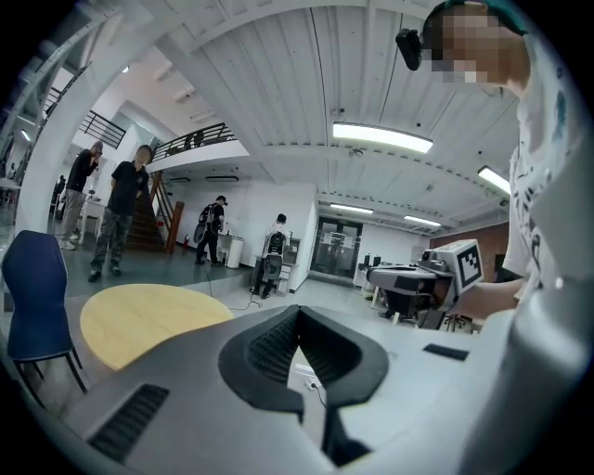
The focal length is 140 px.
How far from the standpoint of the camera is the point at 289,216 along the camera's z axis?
3563mm

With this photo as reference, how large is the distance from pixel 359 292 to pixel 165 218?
642.6 cm

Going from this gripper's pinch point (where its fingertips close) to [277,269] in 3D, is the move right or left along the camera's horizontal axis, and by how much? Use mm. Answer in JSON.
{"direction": "left", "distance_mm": 354}

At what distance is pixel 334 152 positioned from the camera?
2.185 meters

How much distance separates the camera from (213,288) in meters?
2.002

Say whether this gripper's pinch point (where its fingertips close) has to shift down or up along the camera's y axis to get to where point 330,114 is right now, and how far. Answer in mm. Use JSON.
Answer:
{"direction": "up", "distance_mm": 1729}

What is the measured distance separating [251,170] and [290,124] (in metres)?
1.989

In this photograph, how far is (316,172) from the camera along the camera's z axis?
311.3 cm

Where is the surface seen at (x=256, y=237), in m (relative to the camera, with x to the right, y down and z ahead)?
(-1.039, 0.014, 3.632)

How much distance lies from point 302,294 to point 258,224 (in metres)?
2.117

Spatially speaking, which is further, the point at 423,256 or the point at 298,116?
the point at 298,116

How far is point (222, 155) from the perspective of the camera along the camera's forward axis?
2653 mm

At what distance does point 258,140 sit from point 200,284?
2653 mm

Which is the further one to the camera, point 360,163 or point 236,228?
point 236,228

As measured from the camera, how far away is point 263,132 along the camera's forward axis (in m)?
2.113

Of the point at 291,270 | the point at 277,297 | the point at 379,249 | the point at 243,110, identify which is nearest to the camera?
the point at 243,110

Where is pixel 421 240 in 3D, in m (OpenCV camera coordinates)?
(5.123, 0.173, 4.573)

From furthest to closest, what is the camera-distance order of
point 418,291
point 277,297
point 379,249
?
1. point 379,249
2. point 277,297
3. point 418,291

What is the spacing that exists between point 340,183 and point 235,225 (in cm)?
308.0

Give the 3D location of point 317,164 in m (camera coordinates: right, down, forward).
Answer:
(0.474, -1.551, 2.804)

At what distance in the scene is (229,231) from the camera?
12.511 ft

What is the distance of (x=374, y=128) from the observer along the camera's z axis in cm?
118.8

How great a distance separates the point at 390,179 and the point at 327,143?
1.630 meters

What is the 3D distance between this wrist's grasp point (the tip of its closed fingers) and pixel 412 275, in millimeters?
171

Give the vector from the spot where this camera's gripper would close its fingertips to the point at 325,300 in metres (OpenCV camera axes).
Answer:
(0.697, 1.474, 3.037)

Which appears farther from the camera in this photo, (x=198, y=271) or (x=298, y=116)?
(x=198, y=271)

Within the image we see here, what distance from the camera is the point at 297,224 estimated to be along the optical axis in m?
3.507
